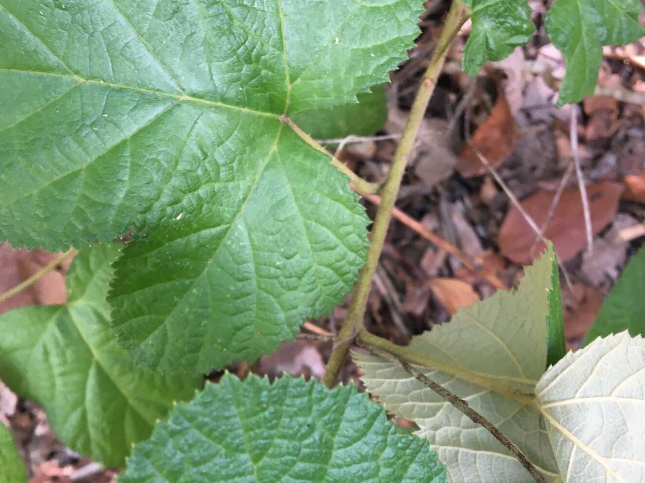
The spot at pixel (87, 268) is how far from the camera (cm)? 27.2 cm, roughly.
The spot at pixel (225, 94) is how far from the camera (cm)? 21.6 cm, roughly.
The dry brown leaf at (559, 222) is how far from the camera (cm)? 35.1 cm, roughly.
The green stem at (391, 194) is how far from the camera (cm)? 25.5 cm, roughly.
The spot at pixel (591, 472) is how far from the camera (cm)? 23.1 cm, roughly.
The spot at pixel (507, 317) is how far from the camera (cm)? 24.8 cm, roughly.
